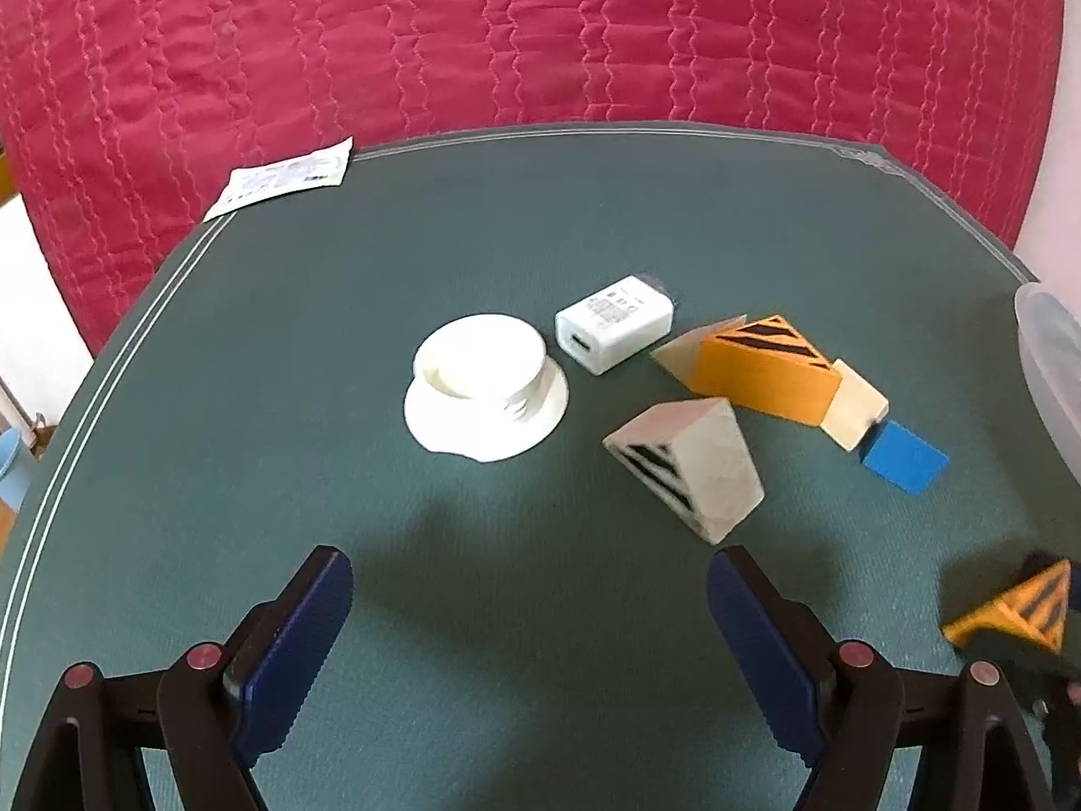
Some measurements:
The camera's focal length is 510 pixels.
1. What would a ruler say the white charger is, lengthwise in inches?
approximately 2.0 in
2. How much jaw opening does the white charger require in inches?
approximately 1.2 in
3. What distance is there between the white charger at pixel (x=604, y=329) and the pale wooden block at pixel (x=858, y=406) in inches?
approximately 4.4 in
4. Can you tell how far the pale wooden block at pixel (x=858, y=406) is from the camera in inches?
approximately 6.9 in
